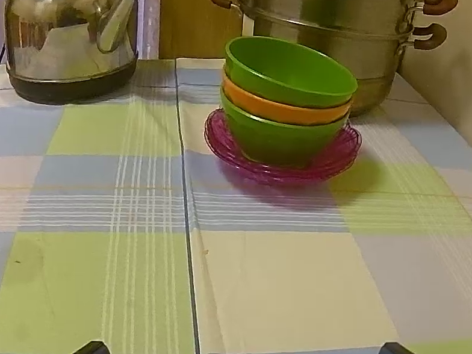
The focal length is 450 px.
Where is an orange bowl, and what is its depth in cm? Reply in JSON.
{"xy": [280, 113], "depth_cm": 42.7}
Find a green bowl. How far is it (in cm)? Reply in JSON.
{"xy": [274, 143], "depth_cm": 45.4}
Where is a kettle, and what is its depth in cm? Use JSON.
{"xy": [73, 12], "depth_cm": 54.3}
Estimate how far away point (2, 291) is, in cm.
35.6
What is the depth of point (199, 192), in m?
0.491
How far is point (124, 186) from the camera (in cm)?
48.6
